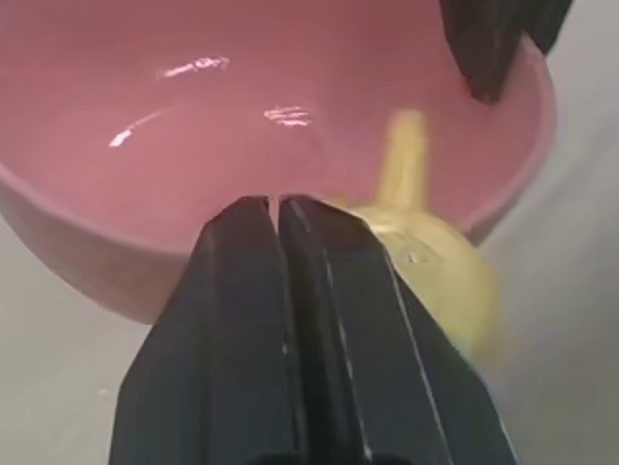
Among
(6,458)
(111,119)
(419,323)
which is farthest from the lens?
(6,458)

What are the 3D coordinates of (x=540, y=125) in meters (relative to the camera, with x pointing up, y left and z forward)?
(0.023, -0.048, 0.165)

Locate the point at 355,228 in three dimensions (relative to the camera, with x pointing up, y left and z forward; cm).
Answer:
(0.1, -0.5, 8.4)

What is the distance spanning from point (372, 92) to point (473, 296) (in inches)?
4.19

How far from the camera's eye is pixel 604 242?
36.9cm

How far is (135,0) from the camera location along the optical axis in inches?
8.12

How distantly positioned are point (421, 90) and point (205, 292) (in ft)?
0.493

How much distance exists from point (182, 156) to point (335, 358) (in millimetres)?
147

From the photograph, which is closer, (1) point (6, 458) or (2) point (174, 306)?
(2) point (174, 306)

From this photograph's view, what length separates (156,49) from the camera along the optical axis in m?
0.214

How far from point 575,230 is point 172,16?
0.236 m

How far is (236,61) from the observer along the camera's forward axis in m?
0.220

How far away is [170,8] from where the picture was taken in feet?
0.695

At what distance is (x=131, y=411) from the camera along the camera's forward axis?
0.065 m

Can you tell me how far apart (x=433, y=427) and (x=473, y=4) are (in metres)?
0.136

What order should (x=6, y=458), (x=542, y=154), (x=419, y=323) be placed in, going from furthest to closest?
(x=6, y=458) → (x=542, y=154) → (x=419, y=323)

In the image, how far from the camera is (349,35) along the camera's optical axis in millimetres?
218

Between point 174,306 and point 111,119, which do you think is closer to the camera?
point 174,306

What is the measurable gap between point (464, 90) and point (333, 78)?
3.8 cm

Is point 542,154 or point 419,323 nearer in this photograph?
point 419,323

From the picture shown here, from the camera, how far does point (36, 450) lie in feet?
0.970

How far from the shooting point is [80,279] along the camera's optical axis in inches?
5.60

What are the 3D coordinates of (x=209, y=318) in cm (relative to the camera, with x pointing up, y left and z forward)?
(-0.7, 0.9, 6.8)
